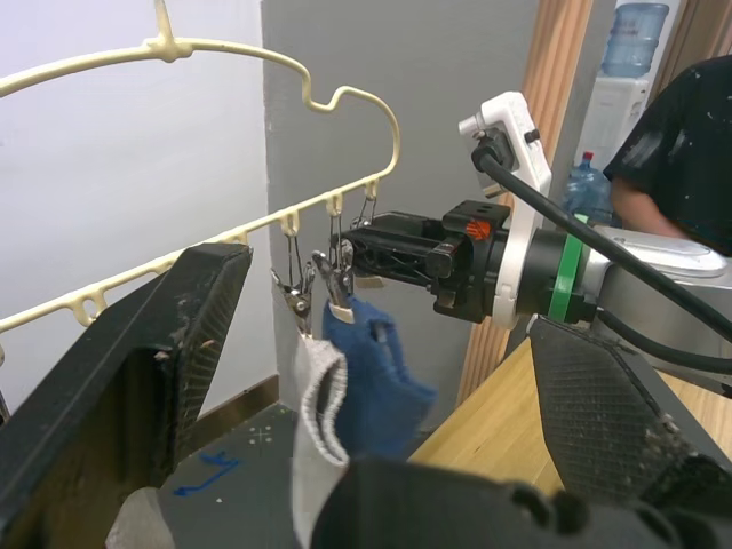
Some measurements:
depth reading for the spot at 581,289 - 22 cm
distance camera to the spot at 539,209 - 19 cm
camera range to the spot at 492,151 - 21 cm
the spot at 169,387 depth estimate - 7 cm
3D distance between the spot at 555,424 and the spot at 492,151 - 15 cm
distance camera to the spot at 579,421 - 8 cm
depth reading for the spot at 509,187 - 20 cm
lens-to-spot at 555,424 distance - 9 cm
